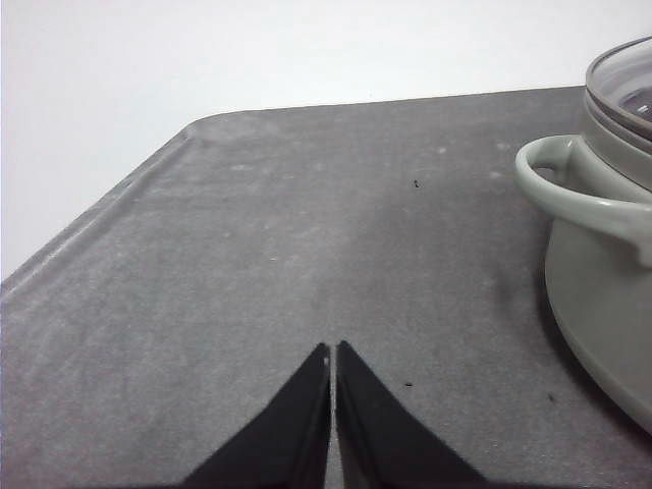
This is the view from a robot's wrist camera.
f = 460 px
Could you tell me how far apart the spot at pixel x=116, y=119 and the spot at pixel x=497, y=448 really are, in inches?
30.1 inches
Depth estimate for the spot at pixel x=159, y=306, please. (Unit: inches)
13.8 inches
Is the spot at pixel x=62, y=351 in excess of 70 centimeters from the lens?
no
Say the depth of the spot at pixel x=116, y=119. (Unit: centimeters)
76.8 centimeters
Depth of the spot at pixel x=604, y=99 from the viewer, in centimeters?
19.7 centimeters
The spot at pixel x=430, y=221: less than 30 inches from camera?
yes
